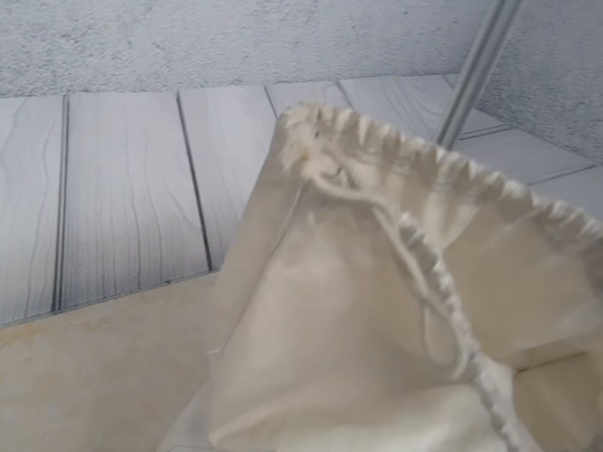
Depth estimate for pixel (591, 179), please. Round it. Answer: 0.73 metres.
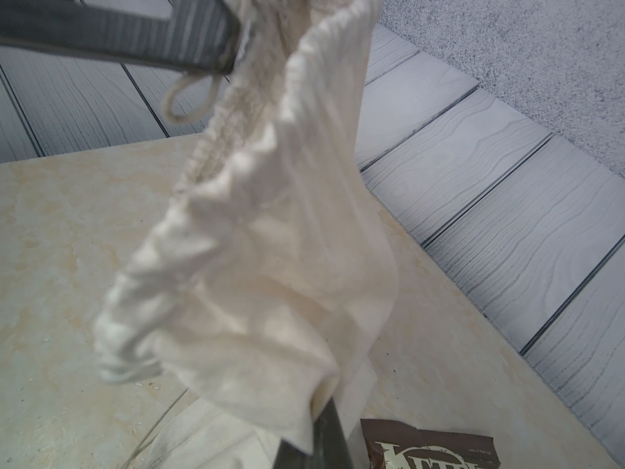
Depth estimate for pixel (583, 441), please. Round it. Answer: 0.34 metres.
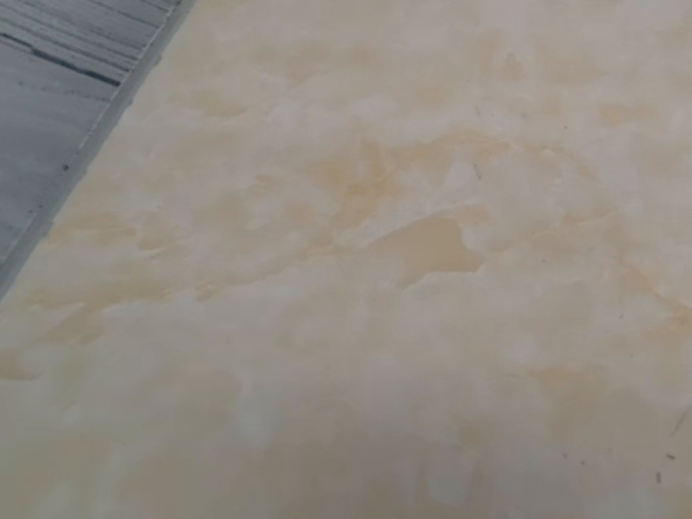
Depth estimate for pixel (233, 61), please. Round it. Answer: 0.31 metres.
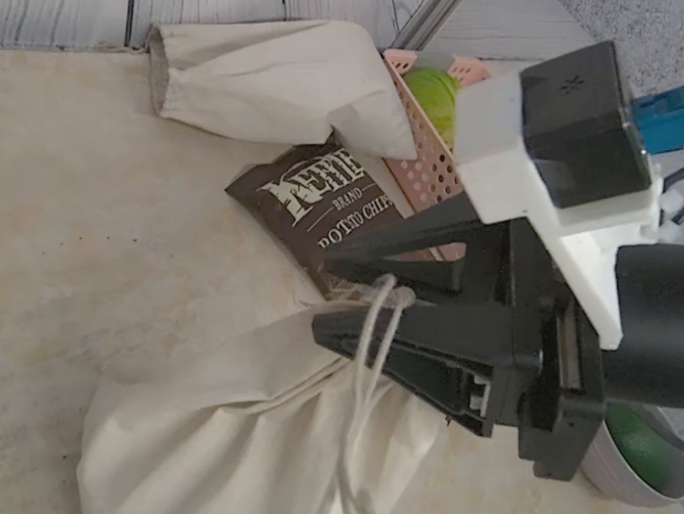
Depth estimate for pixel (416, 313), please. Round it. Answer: 0.24 metres.
